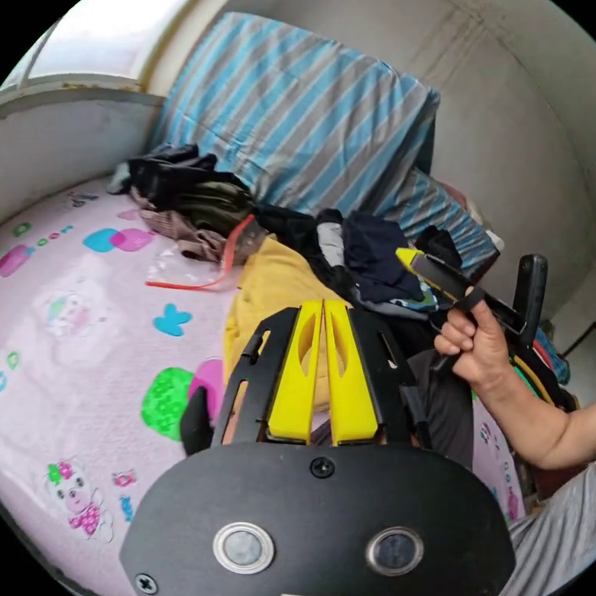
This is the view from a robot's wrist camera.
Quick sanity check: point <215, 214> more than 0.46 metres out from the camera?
Yes.

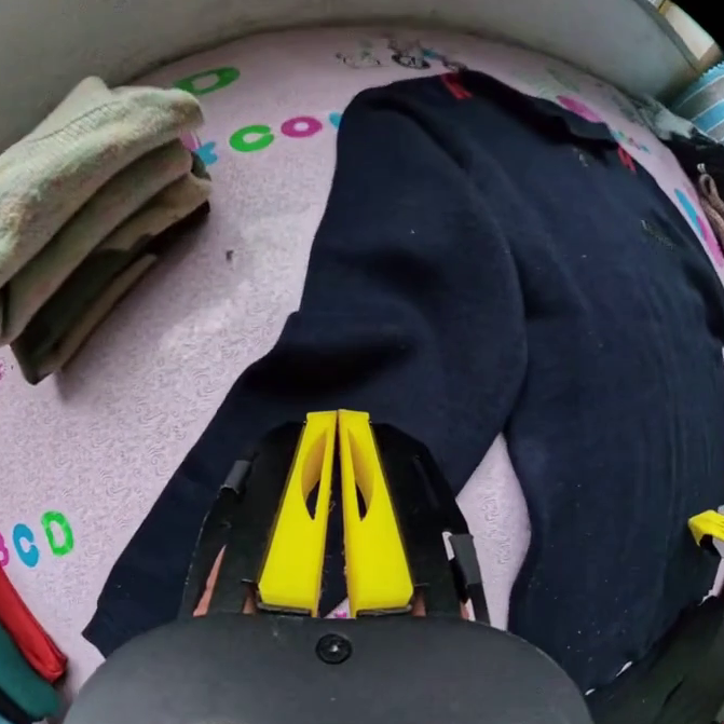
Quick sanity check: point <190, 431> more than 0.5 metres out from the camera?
No.

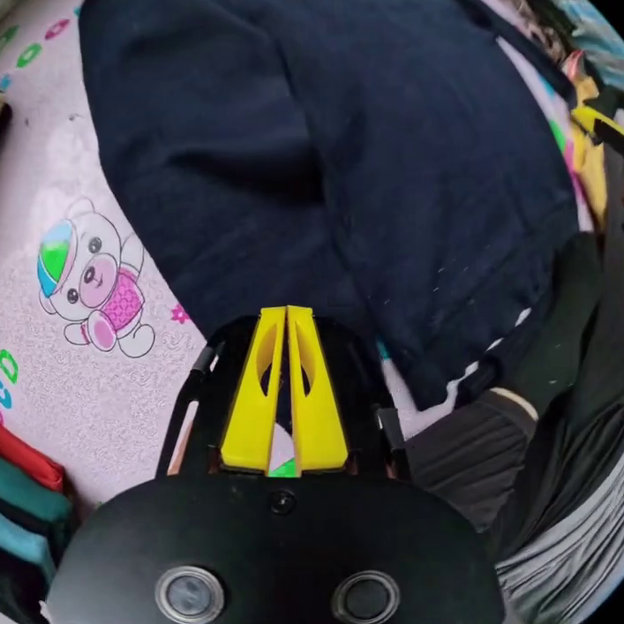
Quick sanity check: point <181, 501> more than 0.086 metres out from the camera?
No.

